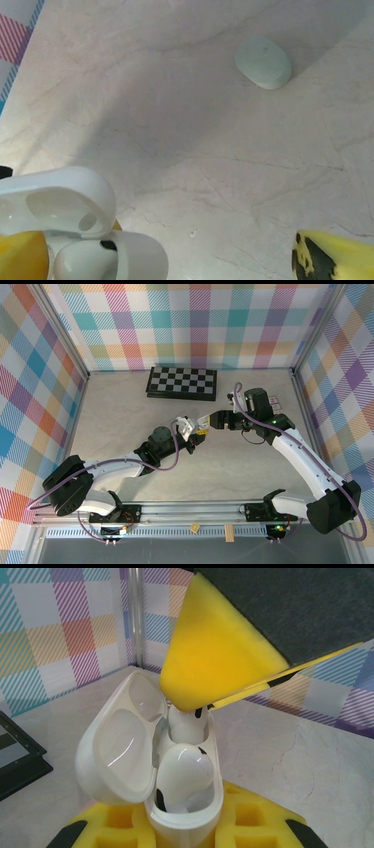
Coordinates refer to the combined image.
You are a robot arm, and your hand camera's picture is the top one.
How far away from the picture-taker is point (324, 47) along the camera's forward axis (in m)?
0.32

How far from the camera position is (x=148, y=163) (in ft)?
1.36

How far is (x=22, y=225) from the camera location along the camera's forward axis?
0.357 feet

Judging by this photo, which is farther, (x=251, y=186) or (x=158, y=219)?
(x=158, y=219)

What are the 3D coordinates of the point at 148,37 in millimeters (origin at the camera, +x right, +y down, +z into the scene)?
(-55, -145, 462)

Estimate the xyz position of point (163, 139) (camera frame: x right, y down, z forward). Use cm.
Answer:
(-3.0, -0.1, 40.9)

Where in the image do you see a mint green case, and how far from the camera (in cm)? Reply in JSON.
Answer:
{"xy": [262, 64], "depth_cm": 32.5}

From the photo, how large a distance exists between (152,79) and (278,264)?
0.26 m

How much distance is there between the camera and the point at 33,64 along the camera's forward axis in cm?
62.7

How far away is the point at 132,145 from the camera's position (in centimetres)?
43.6

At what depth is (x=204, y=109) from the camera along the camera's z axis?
384mm

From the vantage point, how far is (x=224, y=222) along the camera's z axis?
0.34 m

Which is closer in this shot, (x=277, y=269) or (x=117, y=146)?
(x=277, y=269)

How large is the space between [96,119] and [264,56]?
0.882 feet

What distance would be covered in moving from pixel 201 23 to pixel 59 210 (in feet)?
1.18

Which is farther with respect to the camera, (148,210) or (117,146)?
(117,146)

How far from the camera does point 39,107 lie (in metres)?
0.58

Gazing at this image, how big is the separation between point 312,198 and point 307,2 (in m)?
0.20
